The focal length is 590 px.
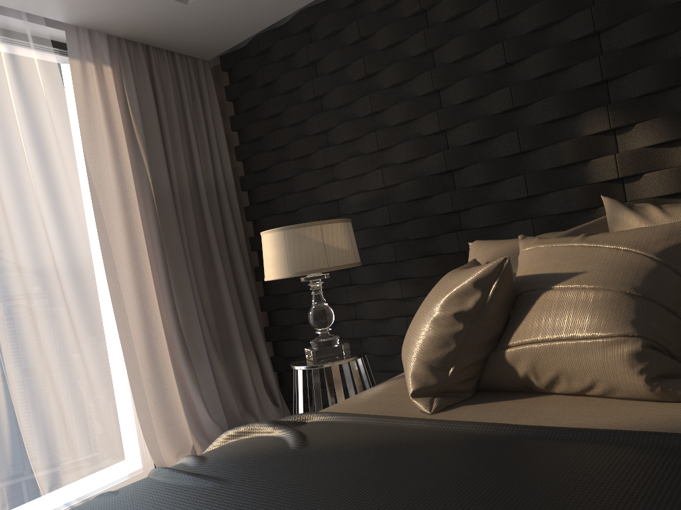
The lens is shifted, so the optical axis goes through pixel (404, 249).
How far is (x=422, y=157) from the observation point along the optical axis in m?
2.95

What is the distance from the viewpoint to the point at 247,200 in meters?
3.93

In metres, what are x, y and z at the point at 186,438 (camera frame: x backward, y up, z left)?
(-3.22, -1.04, 1.20)

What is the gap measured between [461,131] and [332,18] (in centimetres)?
104

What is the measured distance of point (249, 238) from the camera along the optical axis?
3.81 m

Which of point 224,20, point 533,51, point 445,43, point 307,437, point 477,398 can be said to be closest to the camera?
point 307,437

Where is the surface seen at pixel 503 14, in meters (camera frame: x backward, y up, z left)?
(-2.58, 1.04, -0.43)

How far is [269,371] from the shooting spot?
3.72m

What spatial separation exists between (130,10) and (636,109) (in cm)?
253

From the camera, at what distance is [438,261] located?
2.93 m

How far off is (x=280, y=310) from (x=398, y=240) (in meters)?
1.04

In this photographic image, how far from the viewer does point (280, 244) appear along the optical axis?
2.60 meters

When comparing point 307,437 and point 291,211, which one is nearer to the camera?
point 307,437

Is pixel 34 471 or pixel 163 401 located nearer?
pixel 34 471

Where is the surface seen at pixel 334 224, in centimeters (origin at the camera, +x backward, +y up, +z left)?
(-265, 11, 32)

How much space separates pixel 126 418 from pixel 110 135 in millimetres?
1525

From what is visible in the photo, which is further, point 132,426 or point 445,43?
point 132,426

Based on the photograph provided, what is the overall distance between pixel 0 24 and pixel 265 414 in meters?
2.48

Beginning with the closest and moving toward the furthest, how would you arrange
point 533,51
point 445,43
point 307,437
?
point 307,437 < point 533,51 < point 445,43

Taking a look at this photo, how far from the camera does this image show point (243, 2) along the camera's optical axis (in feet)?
10.3

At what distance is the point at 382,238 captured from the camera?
3.16 metres

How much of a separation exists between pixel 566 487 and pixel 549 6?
2.09 m

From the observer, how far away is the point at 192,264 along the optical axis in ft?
11.4
